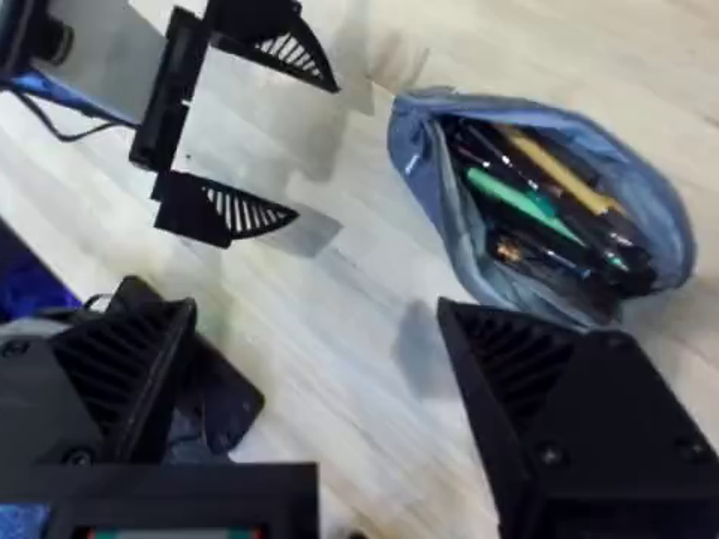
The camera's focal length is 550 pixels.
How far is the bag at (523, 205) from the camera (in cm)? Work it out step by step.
Actual size ≈ 19.6 cm
Edges: (402, 175), (695, 248)
Size in the image = √((695 - 402)² + (248 - 175)²) = 302 px
Distance from the camera = focal length · actual size / size in the image = 550 · 19.6 / 302 = 35.7 cm
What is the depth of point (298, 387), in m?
0.495
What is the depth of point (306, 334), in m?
0.493
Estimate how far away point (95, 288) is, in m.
0.602
